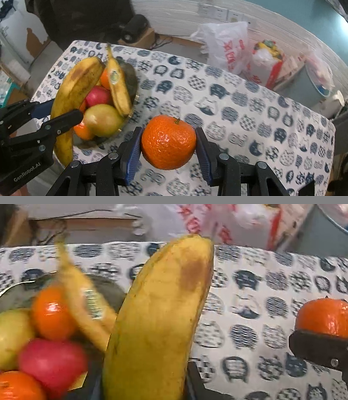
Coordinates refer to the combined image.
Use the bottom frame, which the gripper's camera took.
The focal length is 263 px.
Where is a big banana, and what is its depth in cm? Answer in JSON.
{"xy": [160, 367], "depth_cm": 9.8}
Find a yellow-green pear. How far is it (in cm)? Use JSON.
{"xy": [6, 340], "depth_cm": 24.4}
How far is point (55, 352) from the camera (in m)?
0.225
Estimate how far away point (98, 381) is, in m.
0.102
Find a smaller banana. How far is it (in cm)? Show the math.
Pixel: (83, 303)
Endpoints: (67, 308), (95, 287)
Size in the image = √((95 − 67)² + (308 − 287)²) = 35 px
Physical size ≈ 3.3 cm
Depth = focal length × physical size ÷ size in the image = 263 × 3.3 ÷ 35 = 24.8 cm
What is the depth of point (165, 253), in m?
0.118
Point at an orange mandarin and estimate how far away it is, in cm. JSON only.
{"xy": [16, 399], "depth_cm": 17.9}
